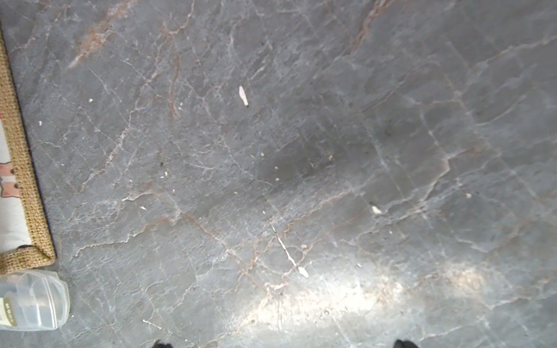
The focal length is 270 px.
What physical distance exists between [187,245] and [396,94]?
134 mm

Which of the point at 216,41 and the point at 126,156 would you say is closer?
the point at 216,41

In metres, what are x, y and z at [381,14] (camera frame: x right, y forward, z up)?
(0.042, 0.117, 0.060)

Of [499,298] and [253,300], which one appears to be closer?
[499,298]

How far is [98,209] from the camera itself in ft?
0.590

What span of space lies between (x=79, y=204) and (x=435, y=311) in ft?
0.721

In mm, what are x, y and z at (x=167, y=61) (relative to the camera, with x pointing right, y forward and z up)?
(-58, 150, 54)

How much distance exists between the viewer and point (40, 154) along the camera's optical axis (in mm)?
189

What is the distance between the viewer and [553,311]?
0.110 m

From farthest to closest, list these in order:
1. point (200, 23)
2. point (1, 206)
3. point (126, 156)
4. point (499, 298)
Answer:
point (1, 206)
point (126, 156)
point (200, 23)
point (499, 298)

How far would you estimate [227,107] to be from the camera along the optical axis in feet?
0.469

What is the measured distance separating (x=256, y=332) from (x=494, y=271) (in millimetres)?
125

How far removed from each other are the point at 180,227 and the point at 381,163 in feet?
0.382

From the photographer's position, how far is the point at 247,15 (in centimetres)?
13.4

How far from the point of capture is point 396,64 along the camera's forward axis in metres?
0.118

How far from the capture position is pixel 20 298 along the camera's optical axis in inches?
7.40

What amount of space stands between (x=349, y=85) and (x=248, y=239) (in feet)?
0.291

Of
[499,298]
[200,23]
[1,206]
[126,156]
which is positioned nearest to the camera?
[499,298]

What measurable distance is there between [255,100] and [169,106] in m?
0.049

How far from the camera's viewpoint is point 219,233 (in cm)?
15.4

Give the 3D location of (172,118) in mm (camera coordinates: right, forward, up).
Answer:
(-58, 154, 27)

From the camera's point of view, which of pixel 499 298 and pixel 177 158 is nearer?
pixel 499 298

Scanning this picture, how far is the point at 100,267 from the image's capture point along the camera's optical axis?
187 mm
